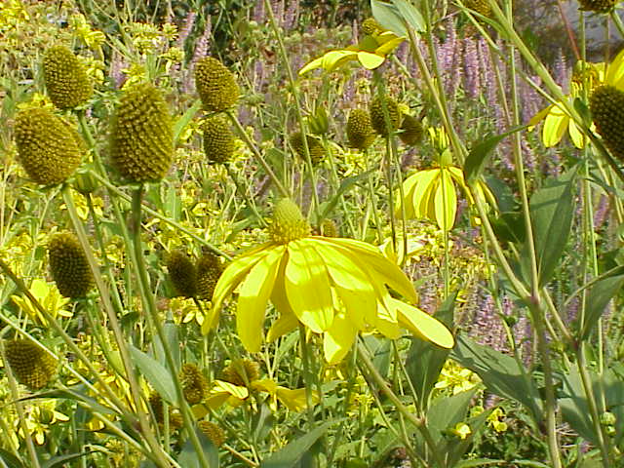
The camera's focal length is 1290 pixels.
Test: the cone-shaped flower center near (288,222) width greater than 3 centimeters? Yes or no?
no
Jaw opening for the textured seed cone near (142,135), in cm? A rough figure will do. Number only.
2
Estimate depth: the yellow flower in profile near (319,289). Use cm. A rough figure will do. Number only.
47
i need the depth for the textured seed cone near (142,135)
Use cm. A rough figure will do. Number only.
44
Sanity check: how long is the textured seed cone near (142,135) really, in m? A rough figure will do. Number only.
0.03
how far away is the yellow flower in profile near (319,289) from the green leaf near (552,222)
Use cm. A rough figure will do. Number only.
13
